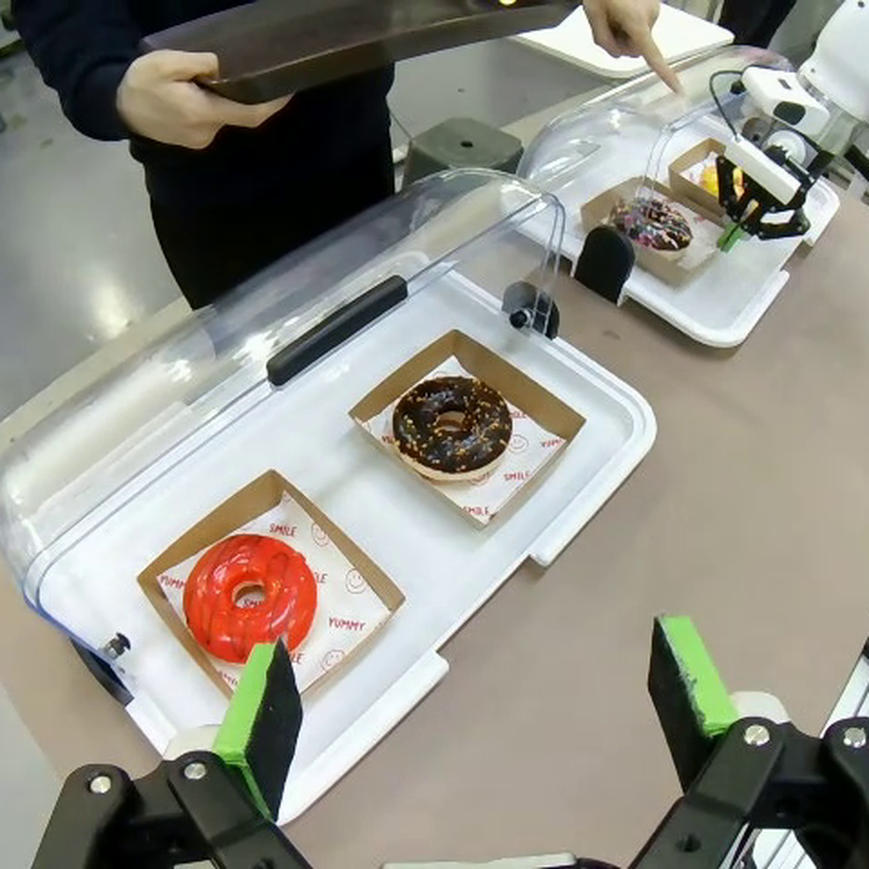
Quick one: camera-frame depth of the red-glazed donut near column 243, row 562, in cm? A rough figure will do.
Its depth is about 42 centimetres.
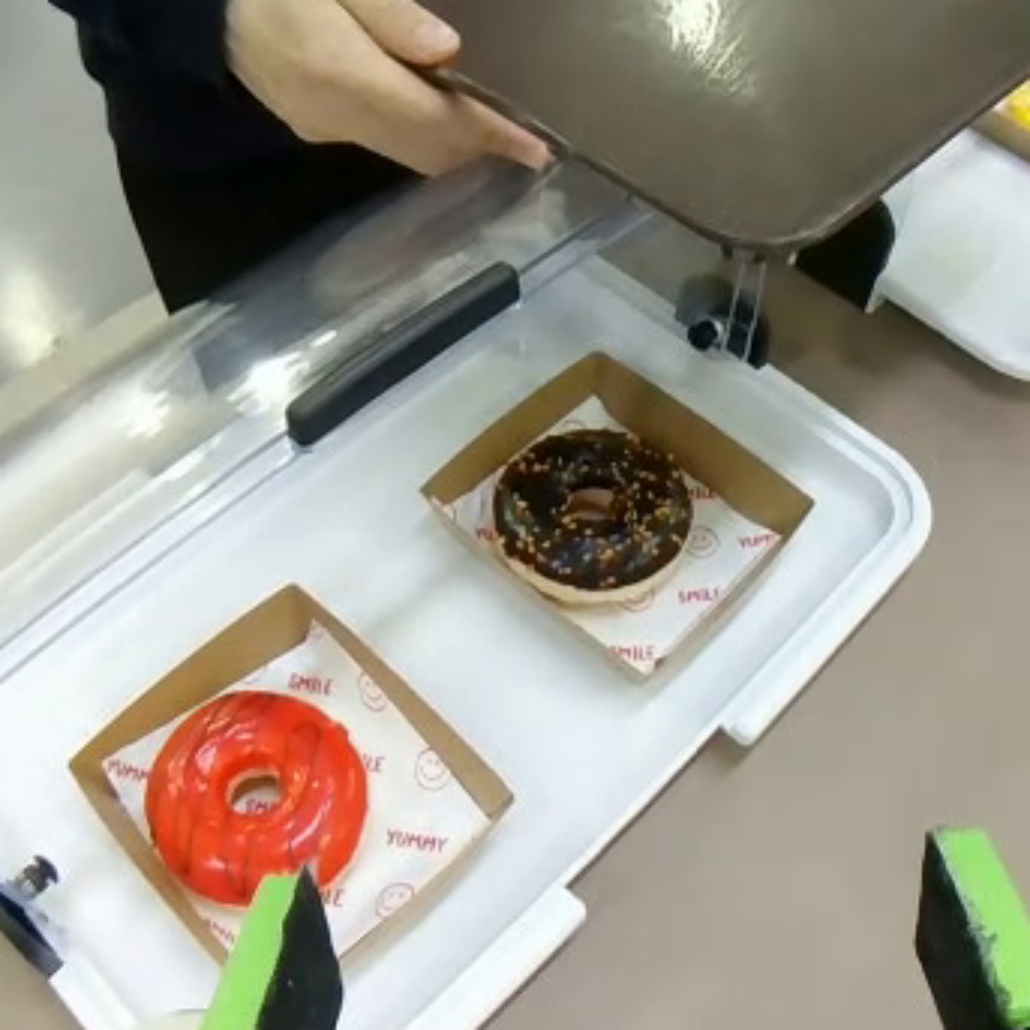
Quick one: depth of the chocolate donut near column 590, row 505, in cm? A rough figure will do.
Its depth is about 50 centimetres.
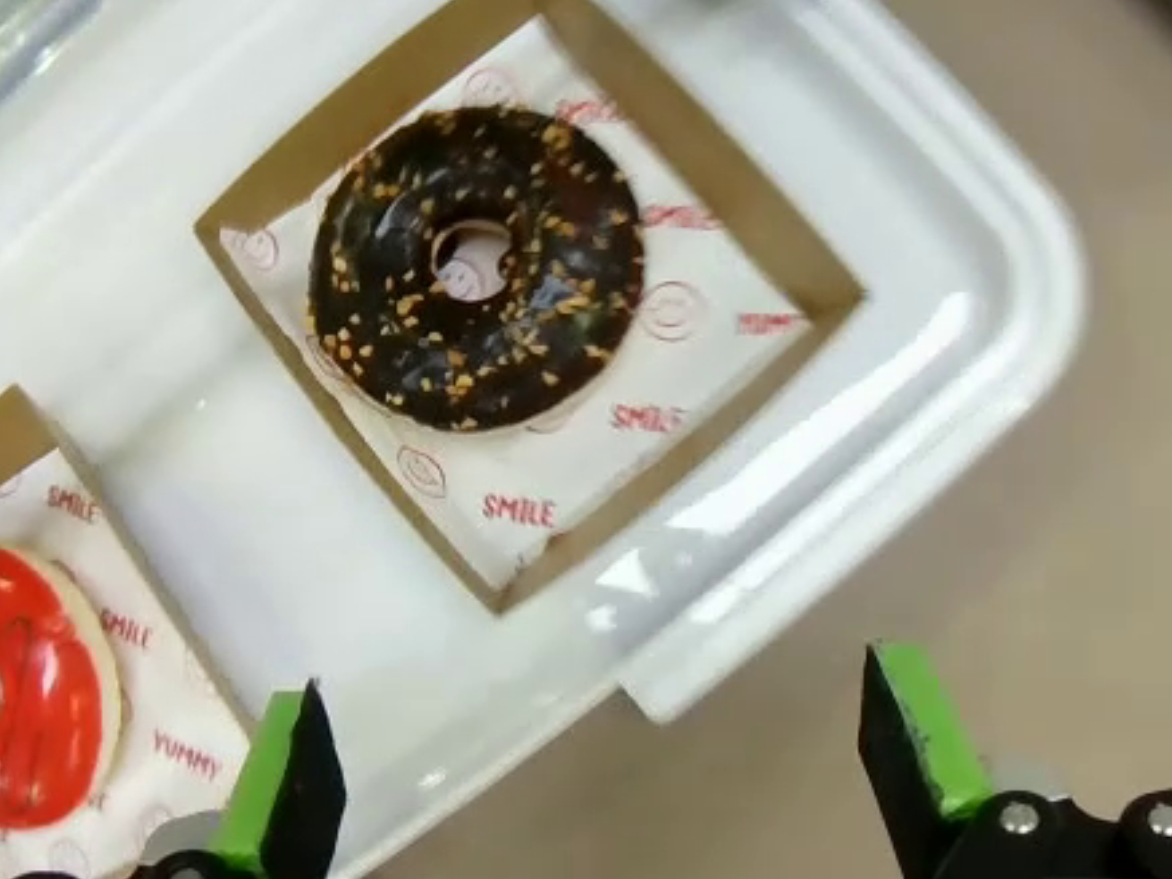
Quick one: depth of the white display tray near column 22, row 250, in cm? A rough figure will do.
Its depth is about 30 centimetres.
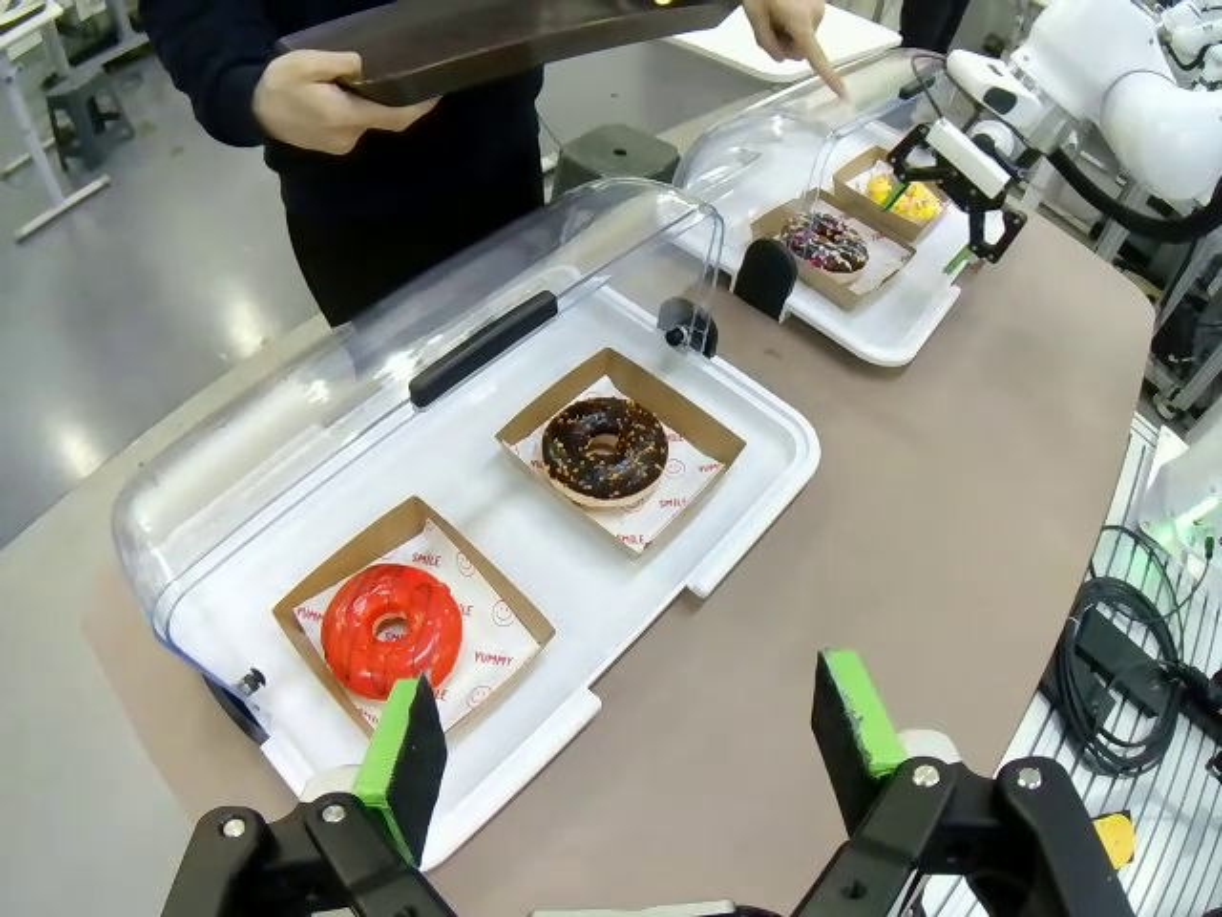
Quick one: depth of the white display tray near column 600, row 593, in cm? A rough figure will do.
Its depth is about 47 centimetres.
